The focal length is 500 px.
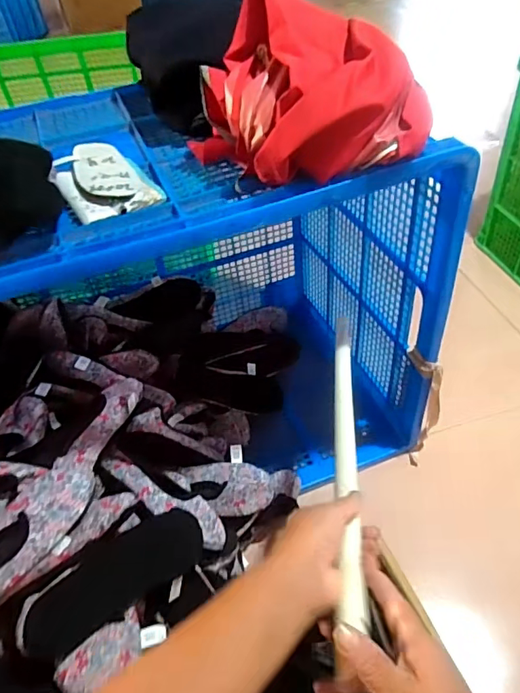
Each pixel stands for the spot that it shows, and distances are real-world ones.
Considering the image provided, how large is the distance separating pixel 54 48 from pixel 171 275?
3.420 feet

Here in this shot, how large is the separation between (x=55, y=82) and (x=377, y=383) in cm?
144.2

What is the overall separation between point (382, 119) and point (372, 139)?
2.2cm

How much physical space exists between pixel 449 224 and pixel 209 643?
602 mm

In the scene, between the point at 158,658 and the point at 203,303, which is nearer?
the point at 158,658

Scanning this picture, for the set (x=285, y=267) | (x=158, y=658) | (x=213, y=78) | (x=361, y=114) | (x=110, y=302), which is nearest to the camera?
(x=158, y=658)

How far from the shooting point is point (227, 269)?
4.138 feet

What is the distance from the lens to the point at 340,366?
0.729 metres

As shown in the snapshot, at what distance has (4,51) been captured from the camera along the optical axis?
1.645 m

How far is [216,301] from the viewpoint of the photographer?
127.8 cm

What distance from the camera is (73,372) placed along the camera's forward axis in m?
0.927

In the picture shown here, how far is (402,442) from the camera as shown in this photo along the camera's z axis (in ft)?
3.465

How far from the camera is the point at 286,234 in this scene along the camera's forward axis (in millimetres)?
1236

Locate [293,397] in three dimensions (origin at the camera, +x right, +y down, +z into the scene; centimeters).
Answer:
(7.6, 11.8, 113.7)

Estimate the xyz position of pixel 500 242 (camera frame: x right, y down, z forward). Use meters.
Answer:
(0.713, -0.308, 1.476)

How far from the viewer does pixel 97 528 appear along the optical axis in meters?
0.564

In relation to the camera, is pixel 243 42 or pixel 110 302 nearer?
pixel 243 42

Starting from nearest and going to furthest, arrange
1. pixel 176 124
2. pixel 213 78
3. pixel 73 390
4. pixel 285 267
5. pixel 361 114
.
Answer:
pixel 361 114 < pixel 213 78 < pixel 176 124 < pixel 73 390 < pixel 285 267

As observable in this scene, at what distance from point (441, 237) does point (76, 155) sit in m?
0.524

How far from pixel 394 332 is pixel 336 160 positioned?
48.1 centimetres

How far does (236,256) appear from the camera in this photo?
122.6 cm

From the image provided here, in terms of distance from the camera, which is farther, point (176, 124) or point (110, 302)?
point (110, 302)

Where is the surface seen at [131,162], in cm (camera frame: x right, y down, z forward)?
(-17.8, -25.5, 70.6)
